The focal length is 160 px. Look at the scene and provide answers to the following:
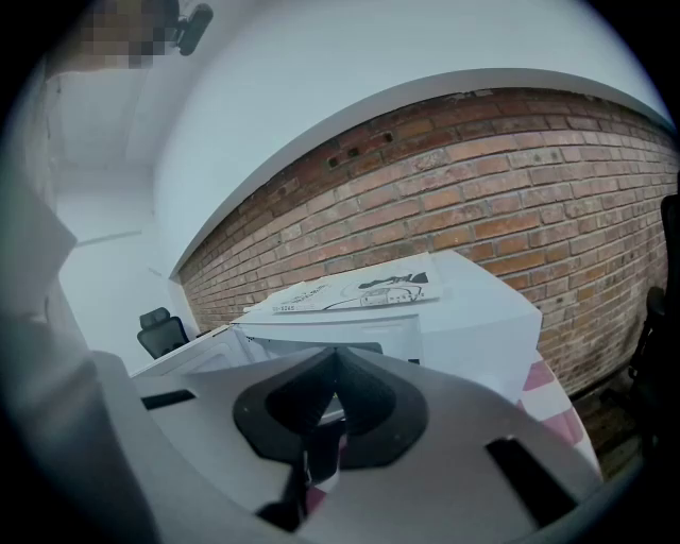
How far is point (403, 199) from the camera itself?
0.43 metres

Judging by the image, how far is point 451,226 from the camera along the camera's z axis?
394 millimetres

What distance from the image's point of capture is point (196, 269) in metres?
1.18

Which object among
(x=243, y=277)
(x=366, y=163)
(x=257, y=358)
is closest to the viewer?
(x=257, y=358)

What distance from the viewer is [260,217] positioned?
26.56 inches

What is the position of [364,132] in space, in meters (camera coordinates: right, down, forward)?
(0.076, -0.439, 0.414)

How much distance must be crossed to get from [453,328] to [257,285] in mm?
883

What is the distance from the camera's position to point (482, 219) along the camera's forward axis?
1.151 ft

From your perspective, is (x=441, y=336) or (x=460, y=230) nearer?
(x=441, y=336)

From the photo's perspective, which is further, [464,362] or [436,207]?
[436,207]

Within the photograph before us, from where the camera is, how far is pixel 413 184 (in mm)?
407

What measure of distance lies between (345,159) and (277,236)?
0.41m

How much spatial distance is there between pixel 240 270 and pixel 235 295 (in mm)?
229

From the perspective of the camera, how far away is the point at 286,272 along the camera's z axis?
688 mm

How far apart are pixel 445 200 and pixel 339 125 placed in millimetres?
370

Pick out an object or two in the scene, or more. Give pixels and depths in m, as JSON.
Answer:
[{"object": "microwave", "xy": [478, 319], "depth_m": 0.091}]

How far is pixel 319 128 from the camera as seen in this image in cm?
35.9

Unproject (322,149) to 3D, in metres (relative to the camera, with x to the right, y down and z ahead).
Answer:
(-0.065, -0.425, 0.482)
